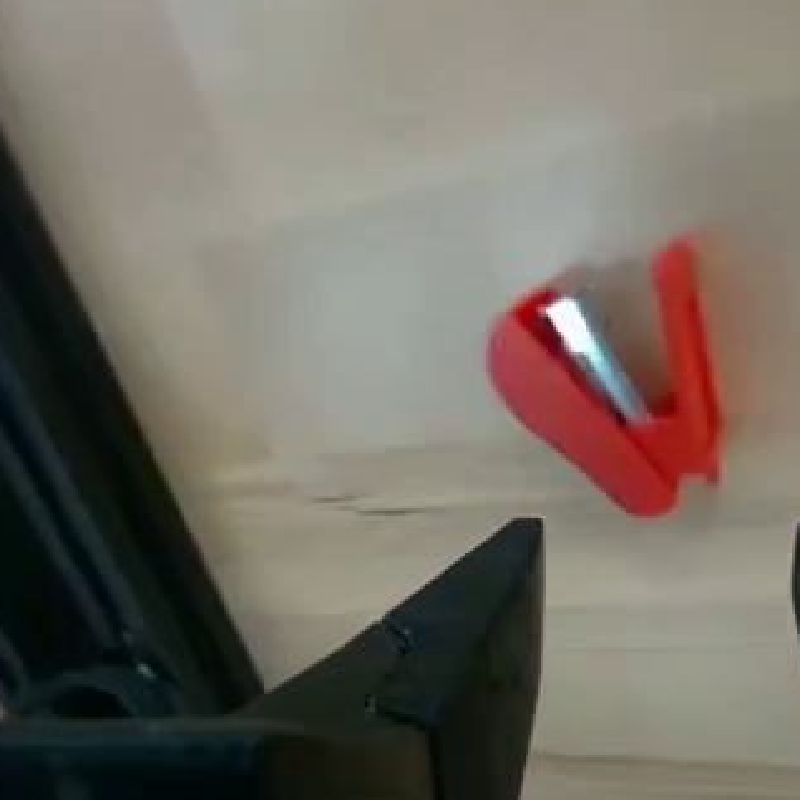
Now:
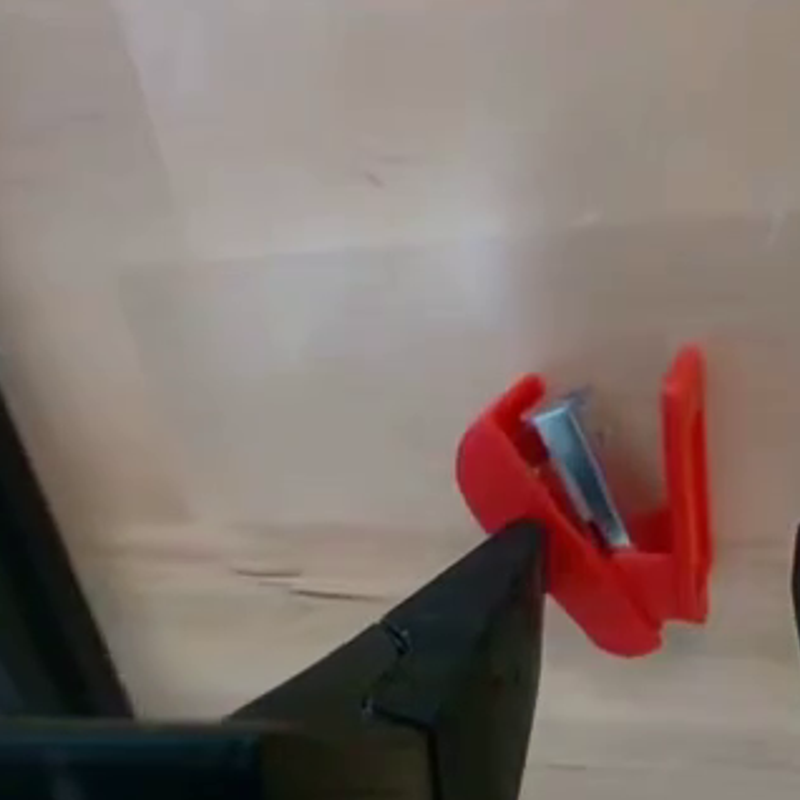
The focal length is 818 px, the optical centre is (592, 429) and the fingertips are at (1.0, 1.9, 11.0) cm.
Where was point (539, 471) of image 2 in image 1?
[558, 358]
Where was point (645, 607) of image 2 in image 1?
[662, 467]
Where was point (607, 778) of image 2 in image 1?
[640, 648]
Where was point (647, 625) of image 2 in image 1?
[665, 483]
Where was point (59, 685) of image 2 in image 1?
[180, 618]
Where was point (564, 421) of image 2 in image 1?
[571, 307]
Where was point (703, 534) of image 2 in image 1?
[709, 399]
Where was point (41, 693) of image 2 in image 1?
[166, 625]
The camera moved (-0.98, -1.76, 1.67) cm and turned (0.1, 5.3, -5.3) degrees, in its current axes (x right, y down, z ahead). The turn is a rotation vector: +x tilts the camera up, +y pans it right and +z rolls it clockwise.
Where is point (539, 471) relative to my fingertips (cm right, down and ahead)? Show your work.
In image 1: (558, 358)
Lens distortion: small
With the camera's turn undone = (558, 358) rotated by (-0.1, -5.3, 5.3) degrees = (489, 353)
Shift in y = 353 − 471 = -118 px
Pixels from centre = 353 − 429 = -76 px
Depth = (focal length × move down − pixels from centre × move ahead) ÷ shift = (818 × (-1.76) − (-76) × 1.67) ÷ (-118) = (-1439.68 − (-126.92)) ÷ (-118) = -1312.76 ÷ (-118) = 11.1 cm
Right of the camera = (x − centre x) × depth ÷ focal length = (539 − 592) × 11.1 ÷ 818 = -0.7 cm
Down from the camera = (y − centre y) × depth ÷ focal length = (471 − 429) × 11.1 ÷ 818 = 0.6 cm
Offset = (right, down, depth) − fingertips = (-0.7, 0.6, 11.1) − (1.0, 1.9, 11.0) = (-1.7, -1.3, 0.1) cm
Between the fingers? maybe
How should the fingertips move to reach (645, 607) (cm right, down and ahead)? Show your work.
In image 1: (662, 467)
Lens distortion: small
With the camera's turn undone = (662, 467) rotated by (-0.1, -5.3, 5.3) degrees = (582, 471)
Shift in y = 471 − 607 = -136 px
Pixels from centre = 471 − 429 = 42 px
Depth = (focal length × move down − pixels from centre × move ahead) ÷ shift = (818 × (-1.76) − 42 × 1.67) ÷ (-136) = (-1439.68 − 70.14) ÷ (-136) = -1509.82 ÷ (-136) = 11.1 cm
Right of the camera = (x − centre x) × depth ÷ focal length = (645 − 592) × 11.1 ÷ 818 = 0.7 cm
Down from the camera = (y − centre y) × depth ÷ focal length = (607 − 429) × 11.1 ÷ 818 = 2.4 cm
Offset = (right, down, depth) − fingertips = (0.7, 2.4, 11.1) − (1.0, 1.9, 11.0) = (-0.3, 0.5, 0.1) cm
Between the fingers? yes
